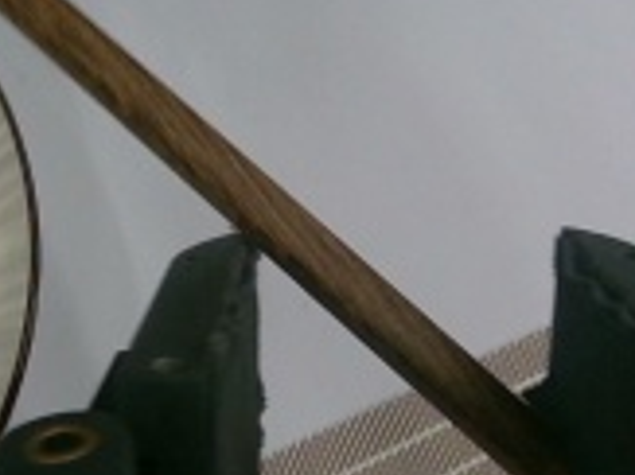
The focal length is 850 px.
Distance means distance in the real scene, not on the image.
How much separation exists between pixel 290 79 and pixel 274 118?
0.049ft

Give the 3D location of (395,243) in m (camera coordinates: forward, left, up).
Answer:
(0.248, -0.023, -0.002)

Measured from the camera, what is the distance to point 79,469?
6.5 cm

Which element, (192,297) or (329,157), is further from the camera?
(329,157)

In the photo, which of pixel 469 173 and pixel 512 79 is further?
pixel 512 79

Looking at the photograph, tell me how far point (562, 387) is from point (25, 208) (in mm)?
115

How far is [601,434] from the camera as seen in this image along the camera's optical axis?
0.284 ft

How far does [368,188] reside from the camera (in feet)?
0.824

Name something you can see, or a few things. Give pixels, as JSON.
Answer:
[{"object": "chopstick", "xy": [99, 79]}]

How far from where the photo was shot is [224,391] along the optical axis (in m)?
0.077

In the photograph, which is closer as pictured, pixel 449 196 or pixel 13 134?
pixel 13 134

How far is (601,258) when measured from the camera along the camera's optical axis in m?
0.093

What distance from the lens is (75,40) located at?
10.5 cm

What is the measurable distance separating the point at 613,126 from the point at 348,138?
0.105 meters

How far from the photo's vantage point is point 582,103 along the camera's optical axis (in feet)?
0.971

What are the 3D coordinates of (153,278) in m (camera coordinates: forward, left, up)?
(0.218, 0.042, -0.011)

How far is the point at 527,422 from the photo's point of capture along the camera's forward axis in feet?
0.321

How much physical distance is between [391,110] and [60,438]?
0.678ft
